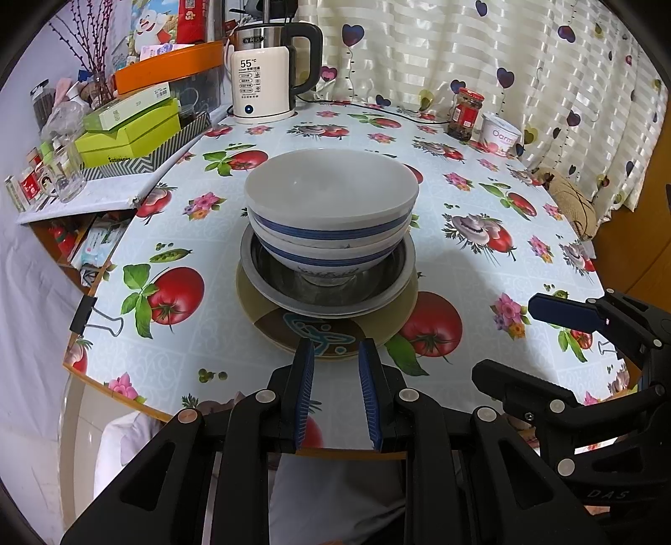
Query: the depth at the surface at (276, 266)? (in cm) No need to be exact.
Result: 20 cm.
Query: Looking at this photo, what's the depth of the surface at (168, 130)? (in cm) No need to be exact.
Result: 39 cm.
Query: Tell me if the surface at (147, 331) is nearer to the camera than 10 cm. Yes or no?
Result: No.
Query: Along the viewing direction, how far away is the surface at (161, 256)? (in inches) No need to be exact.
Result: 10 in.
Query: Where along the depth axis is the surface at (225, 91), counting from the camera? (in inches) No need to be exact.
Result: 22 in.
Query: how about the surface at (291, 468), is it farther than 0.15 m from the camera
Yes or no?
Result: Yes.
